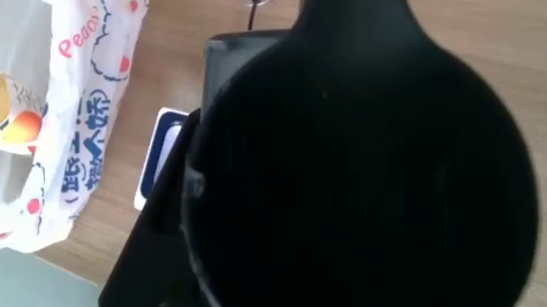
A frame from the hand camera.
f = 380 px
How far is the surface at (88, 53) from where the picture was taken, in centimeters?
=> approximately 35.6 centimeters
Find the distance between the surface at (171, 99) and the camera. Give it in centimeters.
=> approximately 43.7 centimeters
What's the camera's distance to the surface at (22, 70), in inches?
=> approximately 17.1 inches
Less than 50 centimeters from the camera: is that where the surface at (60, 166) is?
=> yes
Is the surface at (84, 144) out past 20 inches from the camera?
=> no
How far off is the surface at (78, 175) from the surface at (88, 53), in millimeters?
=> approximately 123 millimeters
